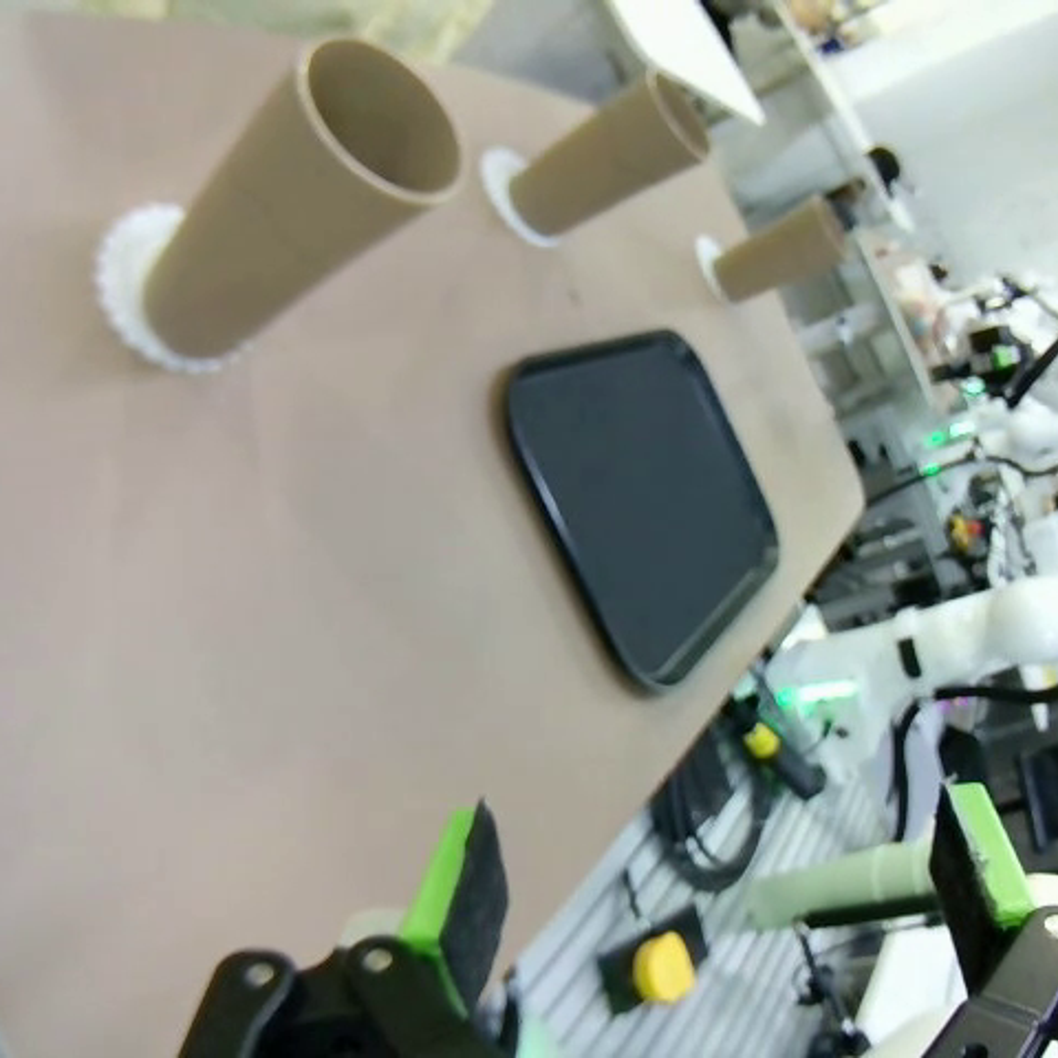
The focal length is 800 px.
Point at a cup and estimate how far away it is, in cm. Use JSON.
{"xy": [344, 188], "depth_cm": 25.6}
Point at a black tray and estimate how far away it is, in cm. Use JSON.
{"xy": [629, 450], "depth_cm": 65.6}
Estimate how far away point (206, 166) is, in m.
0.375
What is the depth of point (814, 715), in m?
1.061
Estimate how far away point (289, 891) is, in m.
0.304
